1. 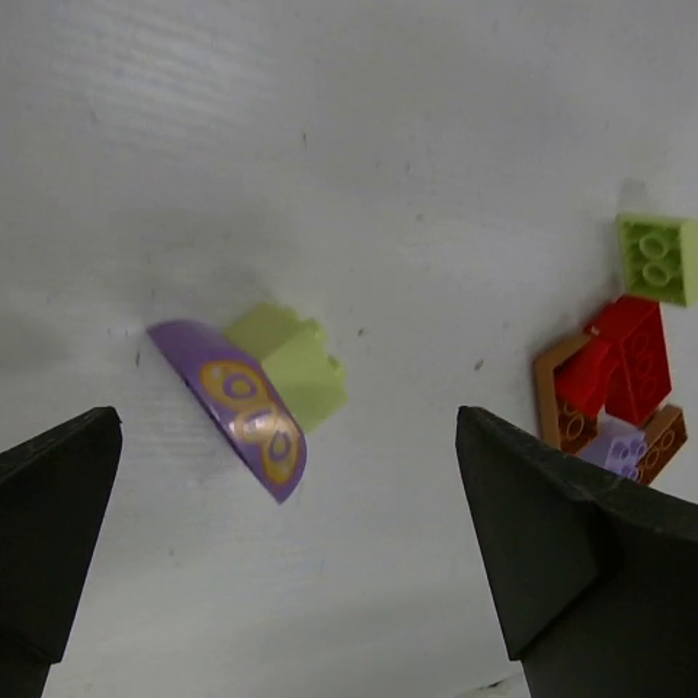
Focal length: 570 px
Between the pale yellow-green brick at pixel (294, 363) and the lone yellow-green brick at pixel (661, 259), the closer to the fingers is the pale yellow-green brick.
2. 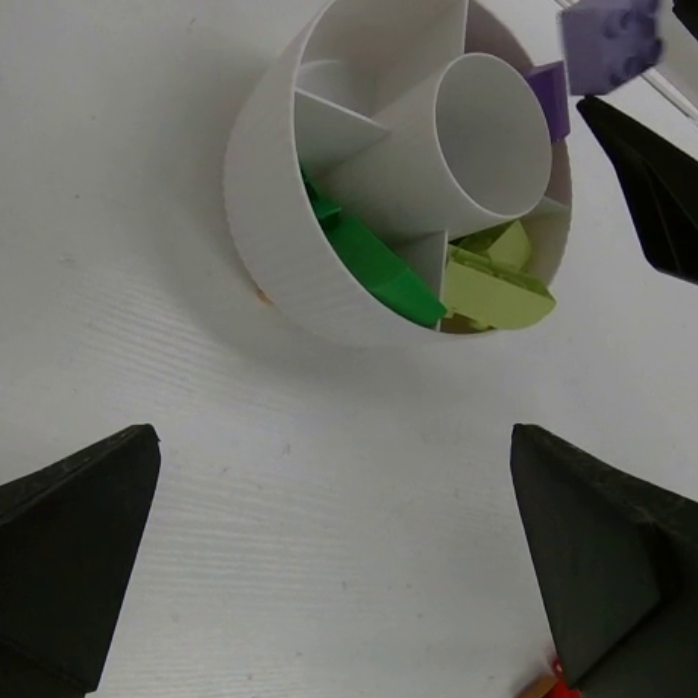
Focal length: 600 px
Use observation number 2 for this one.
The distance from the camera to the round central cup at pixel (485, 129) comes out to 9.8 inches.
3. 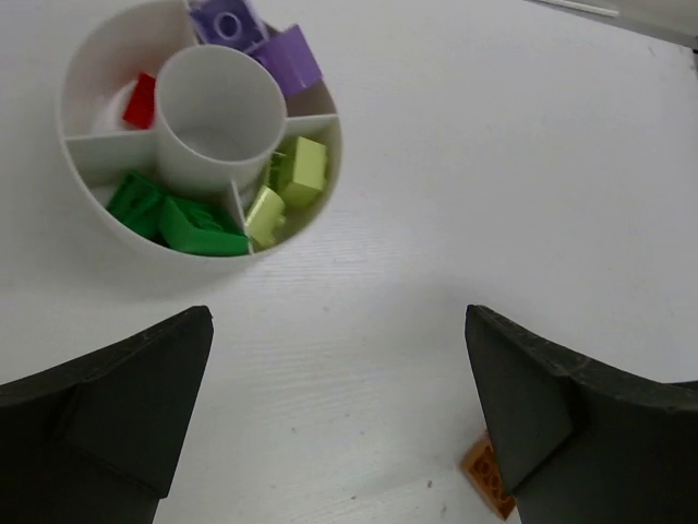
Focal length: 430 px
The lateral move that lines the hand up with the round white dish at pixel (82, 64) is 5.2 inches left.
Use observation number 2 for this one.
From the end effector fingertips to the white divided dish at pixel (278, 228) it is 4.2 inches.
